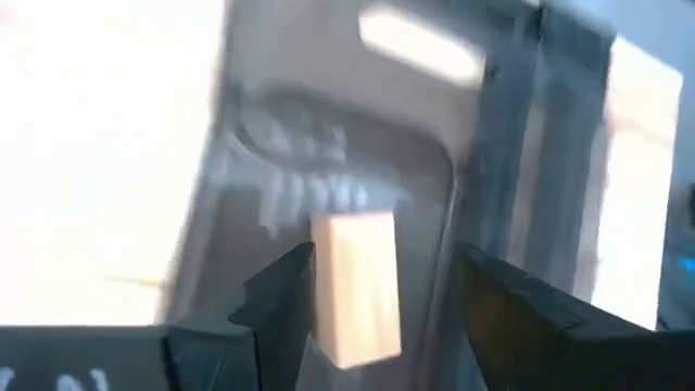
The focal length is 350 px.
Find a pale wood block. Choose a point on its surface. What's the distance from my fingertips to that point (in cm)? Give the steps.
Where the fingertips would meet: pixel (384, 256), depth ≈ 10.9 cm
Pale wood block: pixel (358, 314), depth ≈ 13.7 cm
Ahead = object depth − fingertip depth = 13.7 − 10.9 = 2.8 cm
Right of the fingertips ≈ -0.7 cm
Down from the fingertips ≈ 2.8 cm
Total distance = √(ahead² + right² + down²) = √(2.8² + (-0.7)² + 2.8²) = 4.0 cm
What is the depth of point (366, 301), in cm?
13.9
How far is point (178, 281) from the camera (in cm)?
16.0
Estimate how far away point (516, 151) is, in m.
0.24
